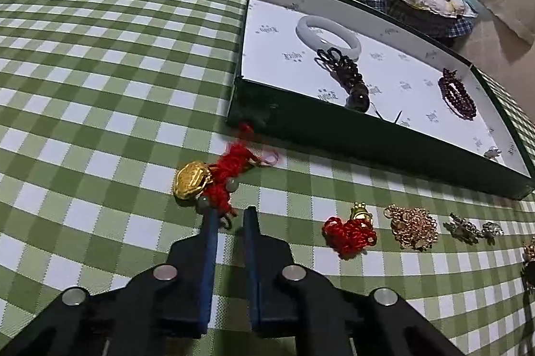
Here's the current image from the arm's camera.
Measured point to point, the green checked cloth at <24, 118> and the gold charm at <195, 176> are 0.11 m apart.
The overall length of the gold charm at <195, 176> works out to 0.02 m.
